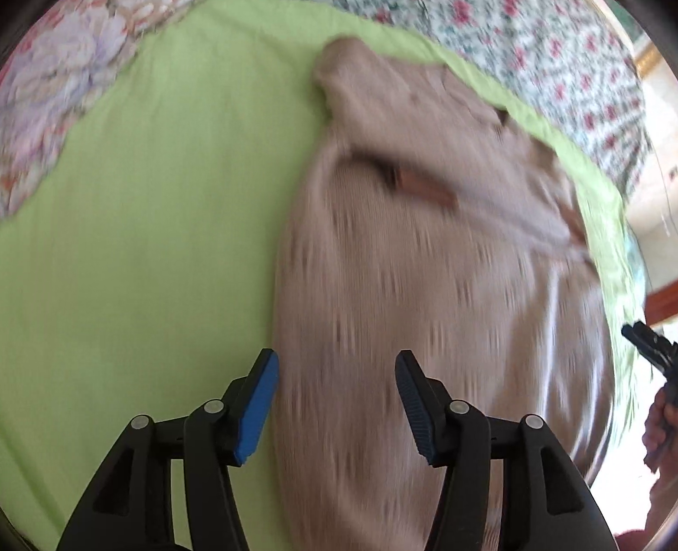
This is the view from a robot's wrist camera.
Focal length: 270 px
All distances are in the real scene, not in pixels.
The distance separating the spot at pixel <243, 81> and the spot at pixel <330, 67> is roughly 3.7 inches.
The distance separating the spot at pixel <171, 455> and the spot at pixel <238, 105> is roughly 9.8 inches.
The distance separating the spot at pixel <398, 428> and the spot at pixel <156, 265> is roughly 7.1 inches.
